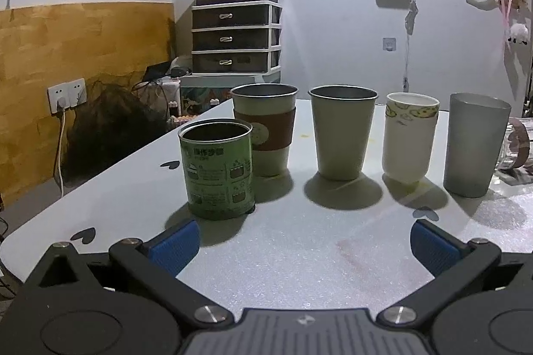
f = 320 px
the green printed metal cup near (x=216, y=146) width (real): 6.7 centimetres.
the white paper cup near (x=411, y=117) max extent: 11.2 centimetres.
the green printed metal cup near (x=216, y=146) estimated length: 10.4 centimetres.
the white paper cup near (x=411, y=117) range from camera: 33.8 centimetres.
